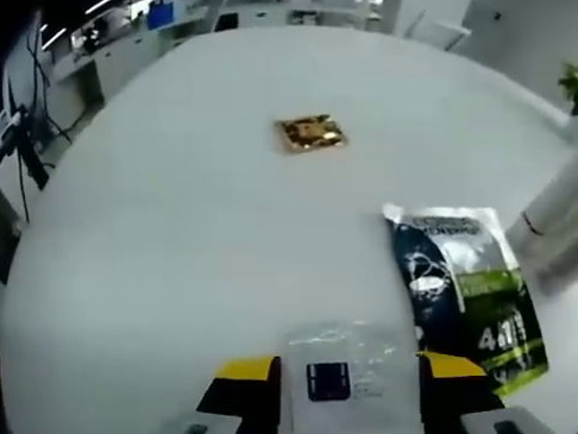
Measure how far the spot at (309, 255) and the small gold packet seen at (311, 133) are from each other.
14.2 centimeters
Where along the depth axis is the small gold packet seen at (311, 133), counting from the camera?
25.1 centimeters
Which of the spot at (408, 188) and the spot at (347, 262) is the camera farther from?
the spot at (408, 188)
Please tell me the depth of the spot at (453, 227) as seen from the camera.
17.2 centimeters
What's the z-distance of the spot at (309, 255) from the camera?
16.4 centimeters
